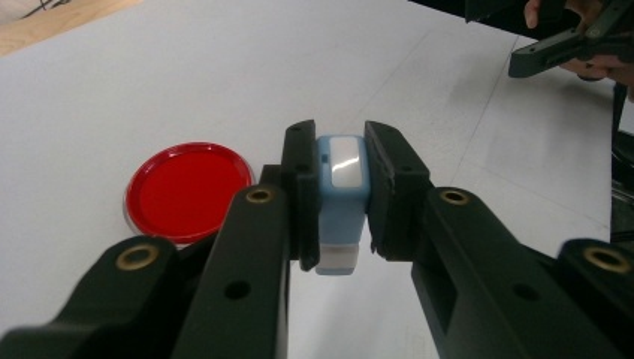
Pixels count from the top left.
<question>Is the distance from the camera to point (245,62) greater than the distance to point (537,163)? (Y/N)</question>
<answer>Y.</answer>
<question>Is the gap between the camera and point (184,180) smaller than 0.09 metres? (Y/N)</question>
<answer>N.</answer>
<question>Using depth, how far is point (195,56) from point (184,180), in m? Roughly is fine.</question>
<answer>0.16 metres.</answer>
<question>Give me the range from the camera to point (195,56). Measure in m. Roughly is fine.</question>
<answer>0.31 metres.</answer>
<question>Depth estimate for point (186,280), please. Measure in m. Roughly is fine.</question>
<answer>0.07 metres.</answer>
